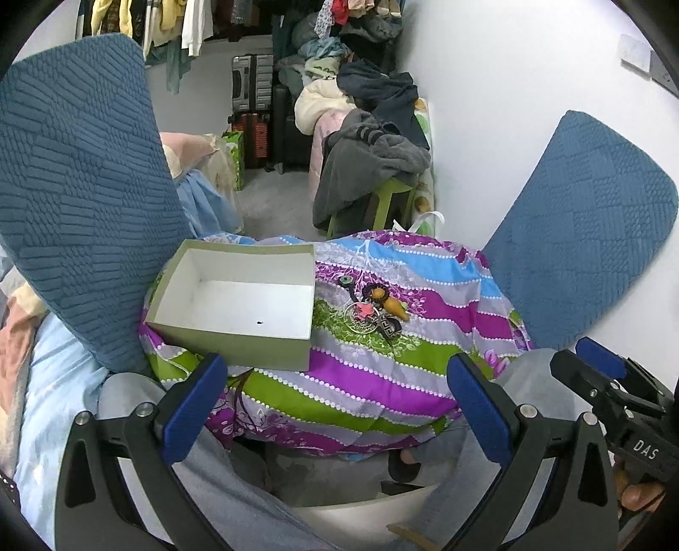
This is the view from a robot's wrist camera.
Q: Estimate the distance between the camera and pixel (307, 262).
A: 44.8 centimeters
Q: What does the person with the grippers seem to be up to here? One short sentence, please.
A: They seem to be using the grippers to move small trinkets between the cloth and an open box.
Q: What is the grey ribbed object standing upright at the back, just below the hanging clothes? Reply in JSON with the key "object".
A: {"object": "suitcase"}
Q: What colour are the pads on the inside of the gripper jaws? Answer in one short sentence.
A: The gripper pads are dark blue.
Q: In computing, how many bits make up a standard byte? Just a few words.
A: Eight bits
